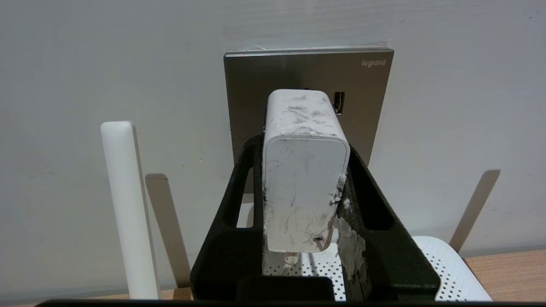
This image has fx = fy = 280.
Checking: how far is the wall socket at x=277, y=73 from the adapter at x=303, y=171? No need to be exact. 7 centimetres
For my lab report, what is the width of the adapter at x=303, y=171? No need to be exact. 3 centimetres
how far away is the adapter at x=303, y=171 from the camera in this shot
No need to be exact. 10 centimetres
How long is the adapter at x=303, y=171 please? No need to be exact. 7 centimetres
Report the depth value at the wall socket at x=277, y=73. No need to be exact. 15 centimetres
